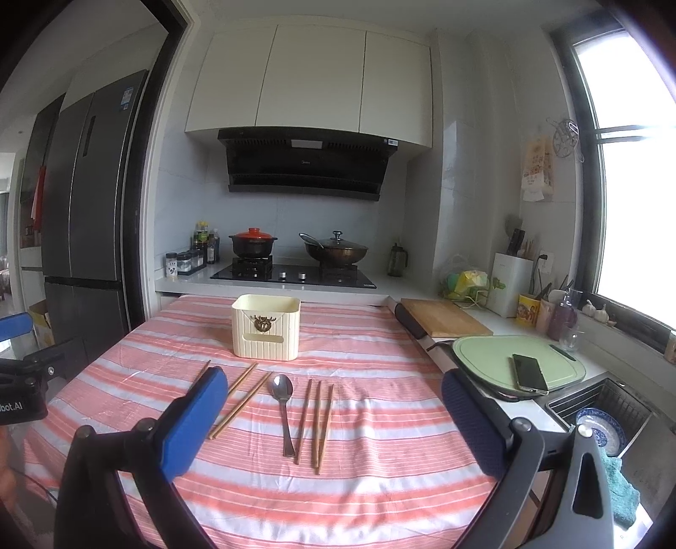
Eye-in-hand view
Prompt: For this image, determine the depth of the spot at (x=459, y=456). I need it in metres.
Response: roughly 0.321 metres

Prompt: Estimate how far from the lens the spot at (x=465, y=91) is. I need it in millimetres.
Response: roughly 897 millimetres

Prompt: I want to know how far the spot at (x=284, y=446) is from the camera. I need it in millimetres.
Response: roughly 342 millimetres

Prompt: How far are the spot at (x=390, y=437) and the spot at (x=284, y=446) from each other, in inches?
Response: roughly 6.8 inches

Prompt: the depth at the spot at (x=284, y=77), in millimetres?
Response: roughly 935 millimetres

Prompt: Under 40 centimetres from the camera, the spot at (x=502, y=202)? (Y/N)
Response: N

